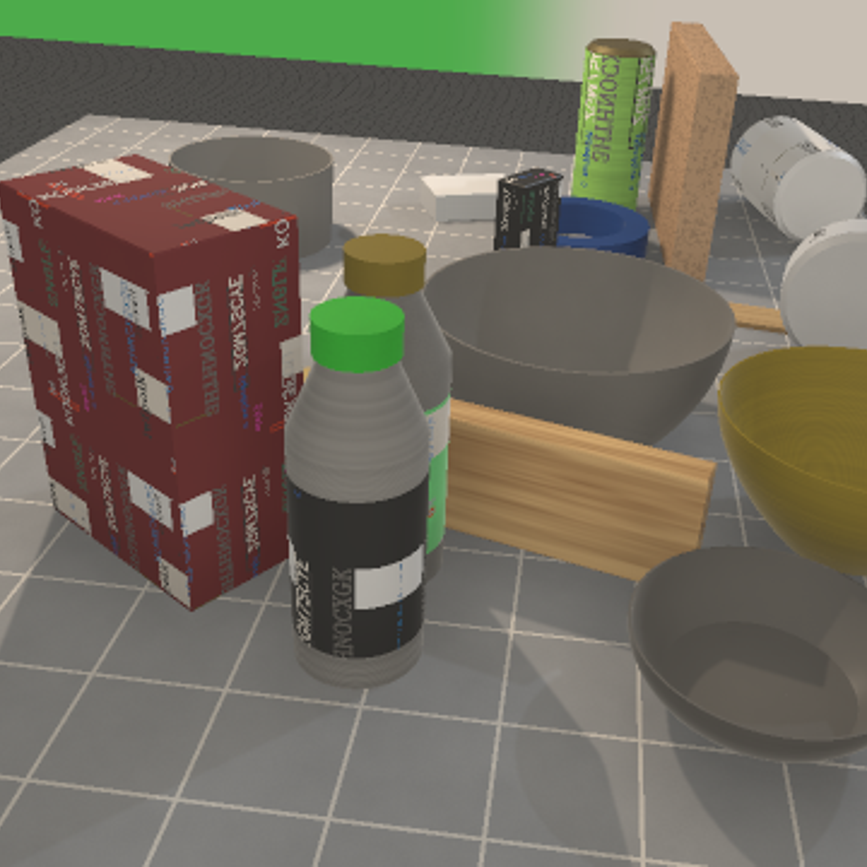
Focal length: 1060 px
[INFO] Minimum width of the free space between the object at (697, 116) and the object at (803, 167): 4.0cm
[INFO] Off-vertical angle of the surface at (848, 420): 32°
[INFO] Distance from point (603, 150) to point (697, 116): 13.2cm
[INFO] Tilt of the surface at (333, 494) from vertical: 0°
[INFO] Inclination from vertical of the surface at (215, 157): 2°
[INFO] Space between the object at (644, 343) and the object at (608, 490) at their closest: 2.1cm
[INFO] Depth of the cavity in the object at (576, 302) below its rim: 6.6cm
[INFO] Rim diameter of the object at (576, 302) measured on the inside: 15.3cm
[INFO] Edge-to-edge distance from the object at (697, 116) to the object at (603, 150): 1.5cm
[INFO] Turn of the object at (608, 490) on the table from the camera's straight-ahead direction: 67°
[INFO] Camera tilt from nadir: 60°
